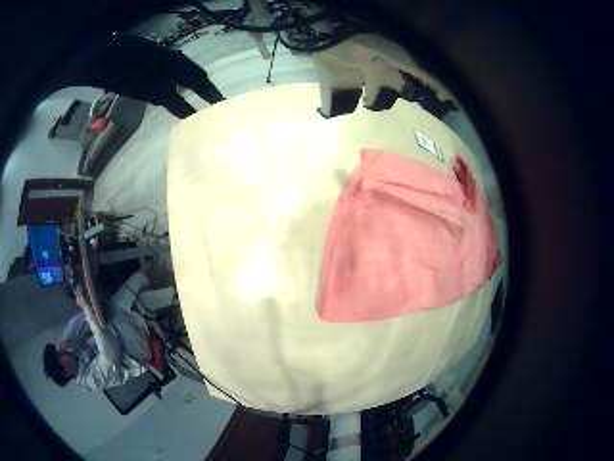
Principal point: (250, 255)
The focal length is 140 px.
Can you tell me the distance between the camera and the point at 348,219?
0.164 metres

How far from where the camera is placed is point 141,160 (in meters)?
1.328

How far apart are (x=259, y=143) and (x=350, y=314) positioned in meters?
0.296

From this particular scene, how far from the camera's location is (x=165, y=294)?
968 millimetres

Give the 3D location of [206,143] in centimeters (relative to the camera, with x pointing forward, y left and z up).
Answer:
(22.1, 8.4, 21.4)

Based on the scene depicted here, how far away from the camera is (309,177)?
17.9cm

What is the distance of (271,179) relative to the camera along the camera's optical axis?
19.7 centimetres

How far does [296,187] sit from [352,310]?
194 millimetres

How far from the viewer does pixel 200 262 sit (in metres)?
0.257

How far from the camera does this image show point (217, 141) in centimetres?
21.4

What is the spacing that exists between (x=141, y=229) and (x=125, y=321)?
1145 millimetres

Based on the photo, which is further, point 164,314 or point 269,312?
point 164,314

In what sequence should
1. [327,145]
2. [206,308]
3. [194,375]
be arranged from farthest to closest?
[194,375] → [206,308] → [327,145]

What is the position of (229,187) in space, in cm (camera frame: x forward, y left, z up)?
(21.9, 3.5, 11.2)

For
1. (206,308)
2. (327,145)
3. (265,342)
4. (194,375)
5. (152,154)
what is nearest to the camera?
(327,145)

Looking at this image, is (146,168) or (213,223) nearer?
(213,223)

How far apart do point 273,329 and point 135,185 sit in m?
2.167

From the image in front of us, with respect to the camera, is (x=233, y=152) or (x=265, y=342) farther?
(x=265, y=342)

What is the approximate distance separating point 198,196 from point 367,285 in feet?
0.997

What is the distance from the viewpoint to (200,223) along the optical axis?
9.69 inches

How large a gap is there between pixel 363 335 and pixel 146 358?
4.015ft

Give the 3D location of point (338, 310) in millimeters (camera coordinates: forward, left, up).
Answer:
(178, -125, -78)

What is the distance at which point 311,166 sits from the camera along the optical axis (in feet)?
0.576
